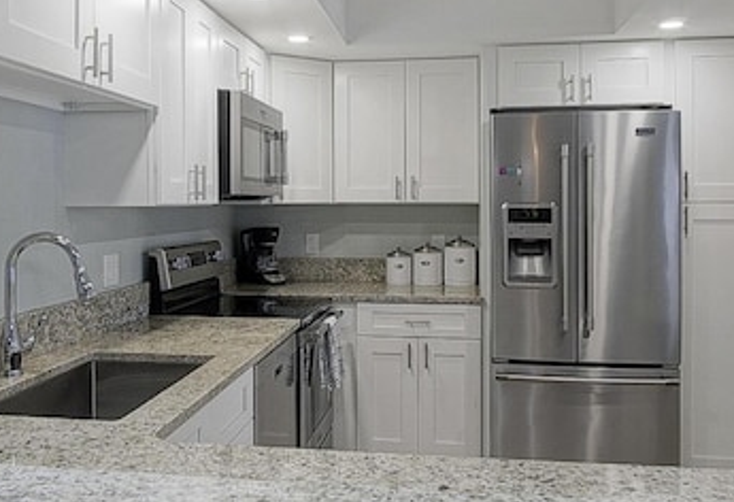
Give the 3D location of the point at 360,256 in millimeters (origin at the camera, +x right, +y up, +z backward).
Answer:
(-45, -28, -4714)

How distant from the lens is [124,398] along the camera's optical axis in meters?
2.48

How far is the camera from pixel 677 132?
12.2 feet

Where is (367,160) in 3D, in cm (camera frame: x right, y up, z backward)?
(-1, 51, -435)

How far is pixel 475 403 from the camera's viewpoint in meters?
4.03

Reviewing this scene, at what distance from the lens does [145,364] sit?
2.49 meters

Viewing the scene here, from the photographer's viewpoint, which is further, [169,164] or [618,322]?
[618,322]

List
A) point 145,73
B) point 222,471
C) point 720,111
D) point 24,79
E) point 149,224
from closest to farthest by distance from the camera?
point 222,471, point 24,79, point 145,73, point 149,224, point 720,111

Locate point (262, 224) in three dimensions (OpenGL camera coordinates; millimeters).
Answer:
(-649, 167, -4775)

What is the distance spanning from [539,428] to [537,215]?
3.35 feet

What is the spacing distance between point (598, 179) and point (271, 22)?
1.69 metres

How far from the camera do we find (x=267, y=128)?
3.71 meters

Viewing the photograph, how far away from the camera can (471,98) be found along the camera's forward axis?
428cm

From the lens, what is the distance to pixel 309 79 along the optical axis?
4333mm

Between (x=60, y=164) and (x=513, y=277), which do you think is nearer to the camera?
(x=60, y=164)

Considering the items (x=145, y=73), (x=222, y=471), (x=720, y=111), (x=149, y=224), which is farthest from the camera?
(x=720, y=111)

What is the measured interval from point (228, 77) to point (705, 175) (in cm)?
237

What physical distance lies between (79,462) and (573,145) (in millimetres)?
2897

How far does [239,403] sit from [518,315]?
1.83 meters

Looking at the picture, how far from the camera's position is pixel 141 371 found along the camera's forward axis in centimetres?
250

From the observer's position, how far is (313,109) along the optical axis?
434 centimetres

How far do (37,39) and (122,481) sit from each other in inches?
53.8

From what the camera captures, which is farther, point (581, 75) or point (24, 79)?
point (581, 75)
